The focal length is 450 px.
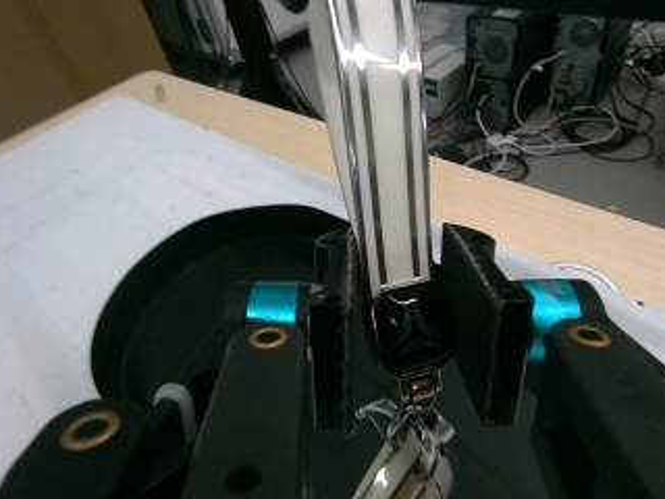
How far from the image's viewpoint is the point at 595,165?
4.260 feet

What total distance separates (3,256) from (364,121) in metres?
0.382

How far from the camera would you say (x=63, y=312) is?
30.5cm

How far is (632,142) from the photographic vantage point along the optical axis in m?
1.320

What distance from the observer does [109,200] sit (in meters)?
0.393

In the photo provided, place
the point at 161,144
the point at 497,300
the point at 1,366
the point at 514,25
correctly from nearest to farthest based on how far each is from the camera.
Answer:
the point at 497,300
the point at 1,366
the point at 161,144
the point at 514,25

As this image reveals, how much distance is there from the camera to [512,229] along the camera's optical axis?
0.300 meters

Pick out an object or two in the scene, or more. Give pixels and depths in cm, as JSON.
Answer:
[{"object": "white lanyard strap", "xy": [381, 134], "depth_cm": 9.4}]

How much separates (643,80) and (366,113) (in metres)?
1.810

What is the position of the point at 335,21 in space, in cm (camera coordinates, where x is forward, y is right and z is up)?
(9.1, 0.1, 4.6)

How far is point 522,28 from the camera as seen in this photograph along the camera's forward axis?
123.9 centimetres

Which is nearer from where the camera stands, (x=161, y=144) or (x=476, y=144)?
(x=161, y=144)

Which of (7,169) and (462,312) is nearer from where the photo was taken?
(462,312)

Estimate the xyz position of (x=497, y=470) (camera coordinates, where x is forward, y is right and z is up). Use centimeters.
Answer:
(18.2, 6.8, -9.1)

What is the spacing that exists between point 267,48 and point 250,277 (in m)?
1.246

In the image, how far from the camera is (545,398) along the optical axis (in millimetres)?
68

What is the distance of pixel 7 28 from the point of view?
5.072 feet

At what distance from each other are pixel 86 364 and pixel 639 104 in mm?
1724
